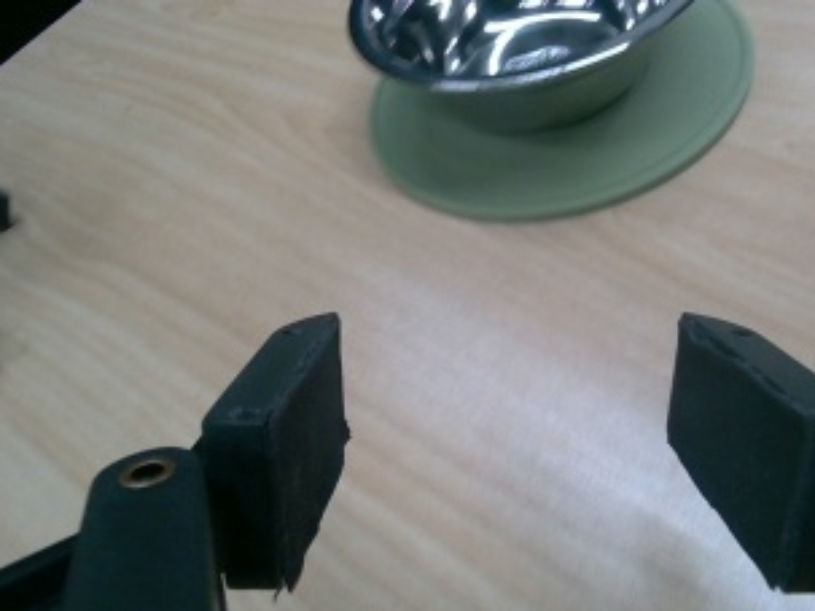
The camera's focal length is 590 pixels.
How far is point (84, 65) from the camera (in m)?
0.393
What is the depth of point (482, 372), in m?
0.186
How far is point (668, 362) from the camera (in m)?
0.171
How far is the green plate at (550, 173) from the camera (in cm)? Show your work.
Actual size ≈ 14.3 cm
Edges: (389, 170), (751, 77)
Size in the image = √((751 − 389)² + (170 − 77)²) = 374 px
Depth = focal length × actual size / size in the image = 590 × 14.3 / 374 = 22.6 cm
